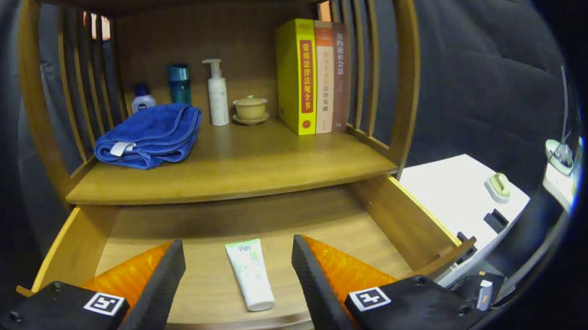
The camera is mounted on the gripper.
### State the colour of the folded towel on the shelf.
The folded towel is blue.

### Is the distance from the camera to the white pump bottle located at [217, 92] smaller than the distance from the camera to the folded blue towel located at [150, 135]?
No

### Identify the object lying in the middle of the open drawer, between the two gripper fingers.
It is a white and green squeeze tube.

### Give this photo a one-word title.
Drawer

